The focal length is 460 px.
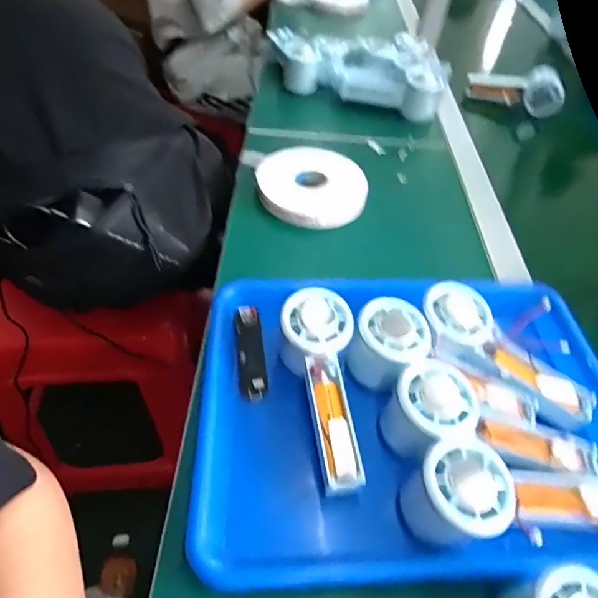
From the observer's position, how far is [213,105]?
1.27m

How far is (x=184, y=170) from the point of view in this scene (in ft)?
1.65

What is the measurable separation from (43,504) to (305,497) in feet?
0.55

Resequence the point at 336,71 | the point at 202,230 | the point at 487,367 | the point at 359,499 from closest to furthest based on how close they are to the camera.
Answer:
the point at 359,499, the point at 487,367, the point at 202,230, the point at 336,71

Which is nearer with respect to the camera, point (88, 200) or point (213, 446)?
point (213, 446)

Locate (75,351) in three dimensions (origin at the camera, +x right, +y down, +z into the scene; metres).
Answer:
(-0.314, 0.073, 0.642)

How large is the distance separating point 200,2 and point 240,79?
0.781ft

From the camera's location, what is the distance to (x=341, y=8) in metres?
1.04

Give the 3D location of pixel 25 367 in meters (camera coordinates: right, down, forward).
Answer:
(-0.390, 0.097, 0.649)

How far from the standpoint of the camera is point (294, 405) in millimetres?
382

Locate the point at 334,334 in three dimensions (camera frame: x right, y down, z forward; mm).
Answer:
(28, 28, 357)

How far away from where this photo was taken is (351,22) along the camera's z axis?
42.31 inches

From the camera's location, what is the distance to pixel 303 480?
338mm

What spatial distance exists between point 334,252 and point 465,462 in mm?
462

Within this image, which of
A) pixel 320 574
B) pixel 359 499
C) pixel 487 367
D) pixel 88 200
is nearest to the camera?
pixel 320 574

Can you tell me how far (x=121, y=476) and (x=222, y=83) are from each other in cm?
100.6

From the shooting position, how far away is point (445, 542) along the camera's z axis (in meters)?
0.30

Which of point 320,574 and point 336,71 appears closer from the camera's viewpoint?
point 320,574

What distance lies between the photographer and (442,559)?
0.29 m

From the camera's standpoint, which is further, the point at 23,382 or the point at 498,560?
the point at 23,382

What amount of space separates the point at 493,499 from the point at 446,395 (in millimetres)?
72

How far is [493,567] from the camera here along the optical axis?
0.29 meters

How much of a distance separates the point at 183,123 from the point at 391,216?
323 millimetres
